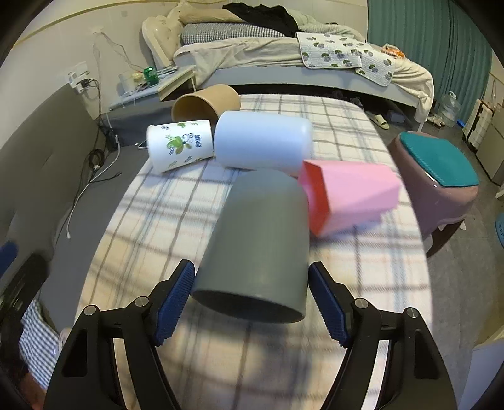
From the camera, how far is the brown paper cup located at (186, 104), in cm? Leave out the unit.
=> 25.1
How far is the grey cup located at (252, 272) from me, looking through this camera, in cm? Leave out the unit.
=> 9.0
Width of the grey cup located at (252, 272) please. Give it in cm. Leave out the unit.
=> 6.1
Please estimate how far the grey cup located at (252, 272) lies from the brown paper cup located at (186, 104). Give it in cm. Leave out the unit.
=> 26.9
